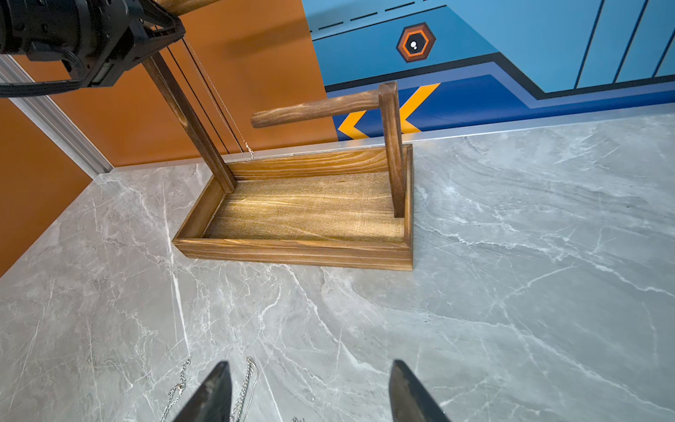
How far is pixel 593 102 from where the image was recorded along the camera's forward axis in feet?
1.355

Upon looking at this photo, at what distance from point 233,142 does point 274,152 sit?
94mm

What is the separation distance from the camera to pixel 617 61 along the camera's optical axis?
379 mm

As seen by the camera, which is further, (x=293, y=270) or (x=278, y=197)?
(x=278, y=197)

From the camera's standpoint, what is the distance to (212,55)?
446mm

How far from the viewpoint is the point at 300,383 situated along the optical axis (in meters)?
0.262

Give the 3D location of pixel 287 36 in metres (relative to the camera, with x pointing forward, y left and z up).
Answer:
(0.410, 0.073, 0.232)

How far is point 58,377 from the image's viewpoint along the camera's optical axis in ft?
1.049

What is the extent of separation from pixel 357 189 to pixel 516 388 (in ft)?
0.828

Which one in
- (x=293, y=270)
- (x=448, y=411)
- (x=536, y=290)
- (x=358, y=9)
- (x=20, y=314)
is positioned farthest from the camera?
(x=20, y=314)

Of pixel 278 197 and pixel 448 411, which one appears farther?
pixel 278 197

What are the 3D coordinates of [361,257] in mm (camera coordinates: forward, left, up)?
(311, -24, -46)

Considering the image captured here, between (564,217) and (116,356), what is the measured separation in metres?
0.508

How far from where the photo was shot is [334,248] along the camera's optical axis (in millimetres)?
306

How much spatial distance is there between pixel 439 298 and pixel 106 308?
428 millimetres

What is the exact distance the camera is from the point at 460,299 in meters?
0.279

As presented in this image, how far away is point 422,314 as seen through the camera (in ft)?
0.910

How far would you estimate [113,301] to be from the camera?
37.7 cm

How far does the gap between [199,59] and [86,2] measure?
0.922 feet

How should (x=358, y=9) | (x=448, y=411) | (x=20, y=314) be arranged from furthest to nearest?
1. (x=20, y=314)
2. (x=358, y=9)
3. (x=448, y=411)

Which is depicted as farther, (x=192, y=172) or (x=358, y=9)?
(x=192, y=172)

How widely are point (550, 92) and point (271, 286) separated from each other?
0.431 metres

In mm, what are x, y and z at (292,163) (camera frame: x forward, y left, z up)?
(438, 70, 67)
